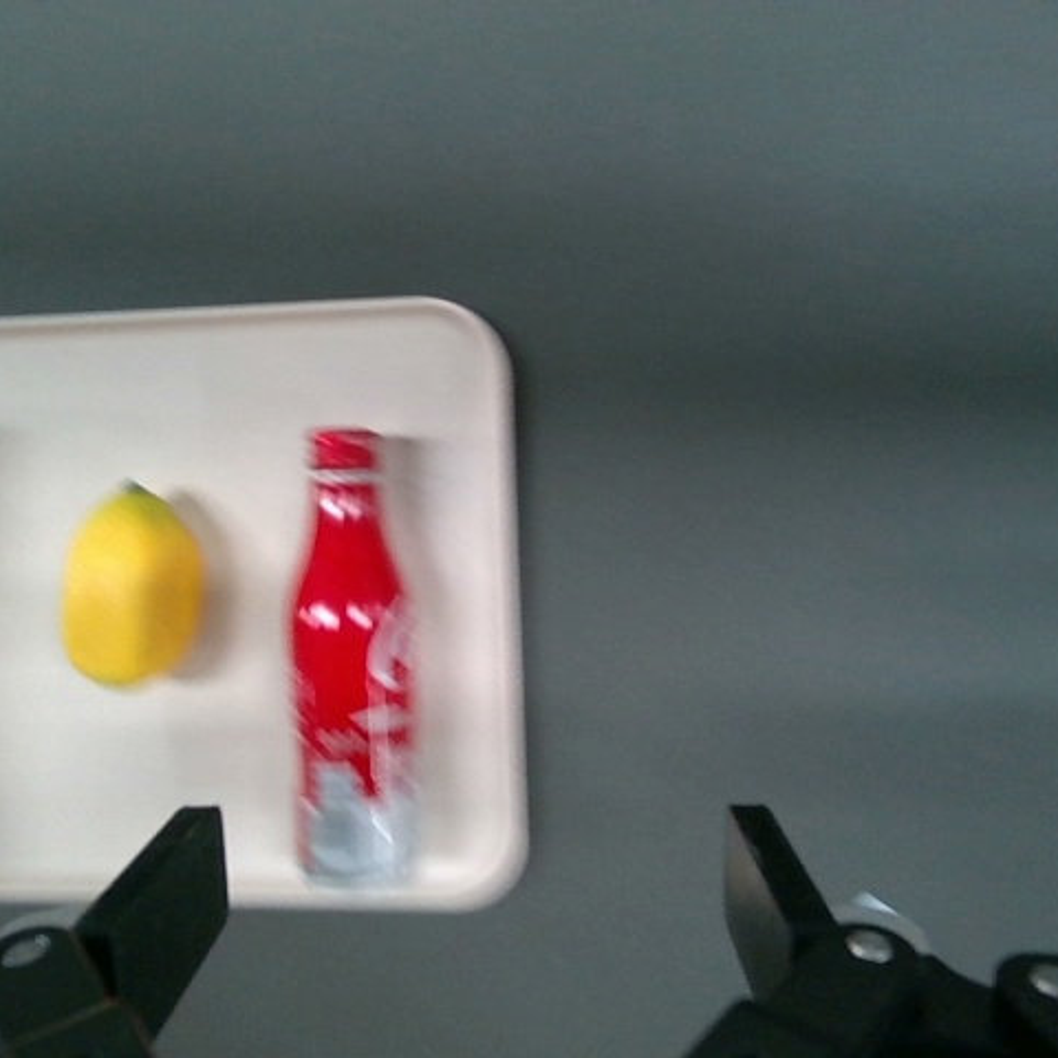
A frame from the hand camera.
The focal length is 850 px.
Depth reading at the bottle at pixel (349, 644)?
The depth is 33.9 cm.
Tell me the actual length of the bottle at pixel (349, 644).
Best guess, 18.8 cm.
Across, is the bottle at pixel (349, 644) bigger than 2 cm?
Yep
